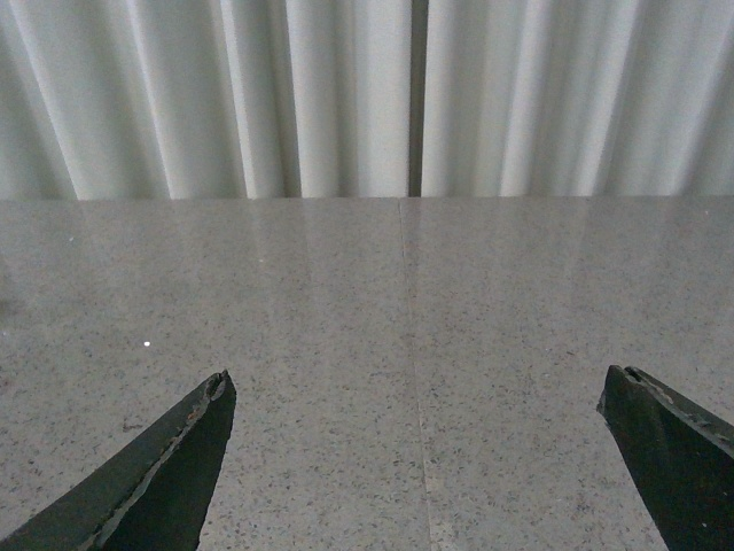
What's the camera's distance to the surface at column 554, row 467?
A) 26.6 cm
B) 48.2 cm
A
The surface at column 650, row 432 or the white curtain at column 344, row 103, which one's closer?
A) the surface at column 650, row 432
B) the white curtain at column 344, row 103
A
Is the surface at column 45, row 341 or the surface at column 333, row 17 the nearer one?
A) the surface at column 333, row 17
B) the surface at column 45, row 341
B
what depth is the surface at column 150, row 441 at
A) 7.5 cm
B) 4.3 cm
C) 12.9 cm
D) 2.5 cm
A
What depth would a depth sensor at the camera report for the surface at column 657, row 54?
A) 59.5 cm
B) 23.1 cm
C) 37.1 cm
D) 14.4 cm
A
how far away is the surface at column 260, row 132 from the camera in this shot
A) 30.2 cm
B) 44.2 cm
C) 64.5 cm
C
